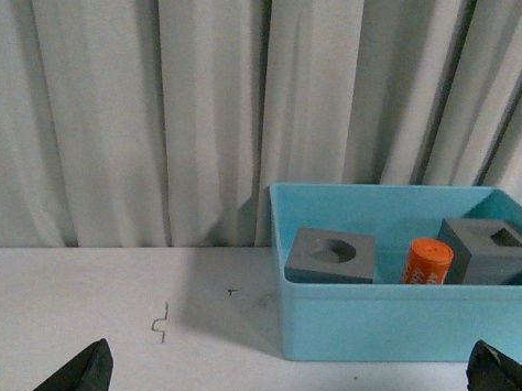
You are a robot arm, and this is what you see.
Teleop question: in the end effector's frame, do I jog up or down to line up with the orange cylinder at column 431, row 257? down
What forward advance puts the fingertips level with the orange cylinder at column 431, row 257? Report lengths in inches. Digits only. 12.1
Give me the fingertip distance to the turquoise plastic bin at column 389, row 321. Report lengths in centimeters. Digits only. 34.8
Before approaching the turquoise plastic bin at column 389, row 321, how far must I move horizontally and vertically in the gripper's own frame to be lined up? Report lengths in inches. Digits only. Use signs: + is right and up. [5.3, -7.8]
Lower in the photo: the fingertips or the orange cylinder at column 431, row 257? the fingertips
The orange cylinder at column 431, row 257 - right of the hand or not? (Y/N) Y
